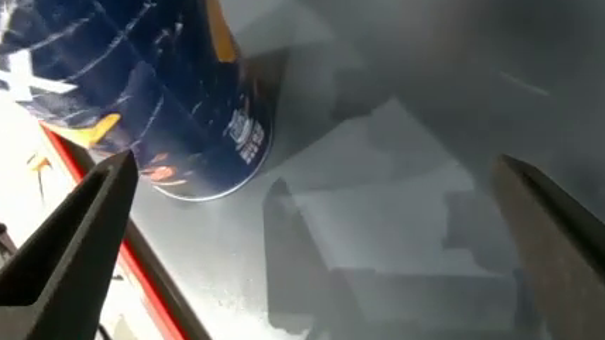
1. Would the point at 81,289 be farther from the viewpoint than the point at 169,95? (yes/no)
no
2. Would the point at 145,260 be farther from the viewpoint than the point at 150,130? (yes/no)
yes
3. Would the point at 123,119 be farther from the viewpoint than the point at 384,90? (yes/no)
no
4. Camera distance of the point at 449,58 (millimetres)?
The distance from the camera to the point at 449,58 is 233 millimeters.
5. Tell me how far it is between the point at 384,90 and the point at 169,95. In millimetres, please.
The real-world distance between the point at 384,90 and the point at 169,95 is approximately 129 millimeters.
